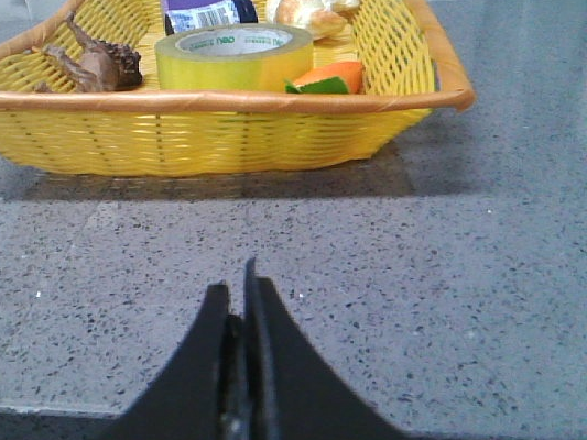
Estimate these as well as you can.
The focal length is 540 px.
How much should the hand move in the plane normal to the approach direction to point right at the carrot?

right: 3.2 inches, up: 0.2 inches

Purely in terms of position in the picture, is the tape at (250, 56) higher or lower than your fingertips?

higher

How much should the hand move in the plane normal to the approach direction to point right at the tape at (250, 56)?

right: 0.3 inches, up: 0.8 inches

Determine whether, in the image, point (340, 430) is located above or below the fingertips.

below

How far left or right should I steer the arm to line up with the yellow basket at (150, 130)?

left: 1.9 inches

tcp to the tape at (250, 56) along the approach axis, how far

9.7 inches

